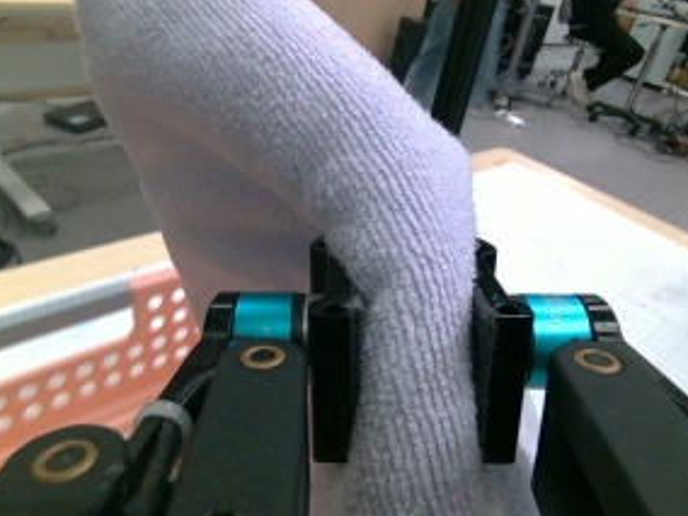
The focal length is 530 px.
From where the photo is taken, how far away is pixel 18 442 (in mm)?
297

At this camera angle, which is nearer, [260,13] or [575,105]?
[260,13]

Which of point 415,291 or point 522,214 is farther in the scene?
point 522,214

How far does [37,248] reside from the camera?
1460 millimetres

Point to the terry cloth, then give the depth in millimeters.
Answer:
(318,187), 92 millimeters

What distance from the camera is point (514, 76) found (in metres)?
3.824

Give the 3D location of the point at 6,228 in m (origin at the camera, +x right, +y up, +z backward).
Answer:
(-0.975, 0.084, -1.503)

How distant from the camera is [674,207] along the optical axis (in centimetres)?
247.0

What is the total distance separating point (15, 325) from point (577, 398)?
285mm

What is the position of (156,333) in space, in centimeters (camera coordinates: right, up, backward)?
(-11.8, -4.7, -32.9)

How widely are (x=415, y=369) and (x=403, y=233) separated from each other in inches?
0.86

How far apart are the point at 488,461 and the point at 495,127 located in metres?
3.198

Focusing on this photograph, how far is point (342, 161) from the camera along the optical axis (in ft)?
0.295

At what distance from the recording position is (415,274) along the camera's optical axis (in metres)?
0.085

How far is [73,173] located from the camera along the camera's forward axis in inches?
72.32

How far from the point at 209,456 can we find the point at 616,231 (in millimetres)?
725

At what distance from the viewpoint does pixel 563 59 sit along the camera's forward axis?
4051 millimetres

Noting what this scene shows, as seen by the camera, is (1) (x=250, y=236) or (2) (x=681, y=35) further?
(2) (x=681, y=35)
